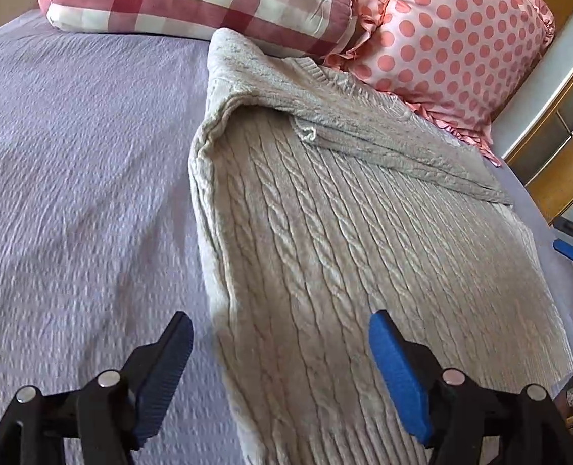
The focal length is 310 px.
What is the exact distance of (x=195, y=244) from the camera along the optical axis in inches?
5.89

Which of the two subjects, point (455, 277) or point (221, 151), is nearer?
point (221, 151)

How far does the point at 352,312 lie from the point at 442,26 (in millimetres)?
477

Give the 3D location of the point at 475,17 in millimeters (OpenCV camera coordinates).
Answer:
(318, -363, 354)

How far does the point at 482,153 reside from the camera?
0.573m

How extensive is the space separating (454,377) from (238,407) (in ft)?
0.251

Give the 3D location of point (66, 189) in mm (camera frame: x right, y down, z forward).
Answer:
(-116, -23, 134)

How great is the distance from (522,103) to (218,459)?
38.89 inches

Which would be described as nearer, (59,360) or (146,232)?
(59,360)

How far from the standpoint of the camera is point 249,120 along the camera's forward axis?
0.231m

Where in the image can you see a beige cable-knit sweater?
(364,263)

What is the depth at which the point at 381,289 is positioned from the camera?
0.180m

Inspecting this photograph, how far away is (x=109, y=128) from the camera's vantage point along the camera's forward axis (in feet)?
0.569

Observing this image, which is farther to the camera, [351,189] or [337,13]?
[337,13]

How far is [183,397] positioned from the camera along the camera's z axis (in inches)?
4.06

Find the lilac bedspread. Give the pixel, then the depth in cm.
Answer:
[30, 212], 11.6 cm

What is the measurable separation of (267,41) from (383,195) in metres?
0.251

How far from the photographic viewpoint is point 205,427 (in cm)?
9.9

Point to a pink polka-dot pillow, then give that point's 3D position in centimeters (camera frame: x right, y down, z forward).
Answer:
(444,26), at (25.3, -33.0, 36.7)

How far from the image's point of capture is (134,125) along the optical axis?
185 mm
